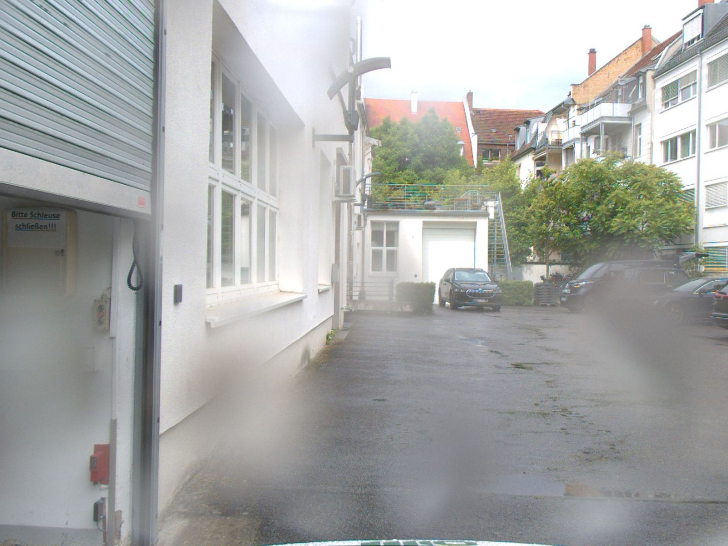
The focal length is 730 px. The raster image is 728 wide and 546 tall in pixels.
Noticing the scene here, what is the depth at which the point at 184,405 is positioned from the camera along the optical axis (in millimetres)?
4378

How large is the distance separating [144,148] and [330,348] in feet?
30.3

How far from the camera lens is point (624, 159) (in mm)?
46911

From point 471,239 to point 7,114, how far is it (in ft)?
105

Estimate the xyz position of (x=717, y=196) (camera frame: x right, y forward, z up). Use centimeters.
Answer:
(1812, 3721, 373)

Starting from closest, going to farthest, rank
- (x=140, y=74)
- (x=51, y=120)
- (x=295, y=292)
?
(x=51, y=120), (x=140, y=74), (x=295, y=292)

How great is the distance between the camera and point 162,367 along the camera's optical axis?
12.9ft

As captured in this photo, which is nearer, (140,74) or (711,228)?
(140,74)

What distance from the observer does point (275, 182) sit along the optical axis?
9702 millimetres

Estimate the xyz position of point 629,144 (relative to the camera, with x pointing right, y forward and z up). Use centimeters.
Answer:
(1727, 4739, 797)

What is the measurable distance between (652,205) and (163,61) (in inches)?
1428

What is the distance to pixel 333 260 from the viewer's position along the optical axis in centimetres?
1343

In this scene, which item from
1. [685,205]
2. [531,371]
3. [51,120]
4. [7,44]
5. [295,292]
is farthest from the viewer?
[685,205]

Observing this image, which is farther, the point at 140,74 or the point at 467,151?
the point at 467,151

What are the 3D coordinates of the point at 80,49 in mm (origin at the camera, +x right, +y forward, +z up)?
(-1122, 2934, 843)

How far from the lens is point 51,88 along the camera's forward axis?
8.84 ft

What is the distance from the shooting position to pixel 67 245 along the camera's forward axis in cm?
374

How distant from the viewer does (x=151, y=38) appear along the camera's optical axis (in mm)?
3752

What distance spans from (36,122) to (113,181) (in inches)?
29.5

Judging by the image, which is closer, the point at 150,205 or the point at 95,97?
the point at 95,97

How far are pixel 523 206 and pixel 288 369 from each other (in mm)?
37684

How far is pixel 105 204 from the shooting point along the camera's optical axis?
3237mm

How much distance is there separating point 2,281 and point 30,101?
1.68 m
